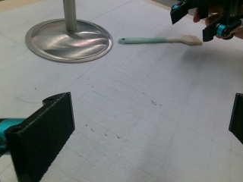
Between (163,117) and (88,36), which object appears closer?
(163,117)

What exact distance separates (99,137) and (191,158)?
0.354ft

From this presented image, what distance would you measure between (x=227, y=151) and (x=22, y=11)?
0.444m

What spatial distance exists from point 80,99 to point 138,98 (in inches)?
3.10

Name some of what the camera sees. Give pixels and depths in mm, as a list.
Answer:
- spatula (156, 39): 349 mm

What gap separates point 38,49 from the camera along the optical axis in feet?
0.893

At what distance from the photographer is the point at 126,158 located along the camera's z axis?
174mm

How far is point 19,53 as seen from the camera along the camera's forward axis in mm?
264

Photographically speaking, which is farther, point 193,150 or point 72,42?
point 72,42

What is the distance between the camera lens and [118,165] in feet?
0.554

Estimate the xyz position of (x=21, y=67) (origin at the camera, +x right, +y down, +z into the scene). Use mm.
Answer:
(-141, -34, 245)

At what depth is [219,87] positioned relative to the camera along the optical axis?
0.279m

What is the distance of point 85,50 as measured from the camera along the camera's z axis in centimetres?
29.0

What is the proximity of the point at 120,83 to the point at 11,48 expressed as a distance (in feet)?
0.592

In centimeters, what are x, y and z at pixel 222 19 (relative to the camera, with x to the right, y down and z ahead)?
(15.7, -11.2, 24.2)

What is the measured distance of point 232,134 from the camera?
8.37 inches

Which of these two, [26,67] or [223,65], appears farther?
[223,65]

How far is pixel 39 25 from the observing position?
31.8cm
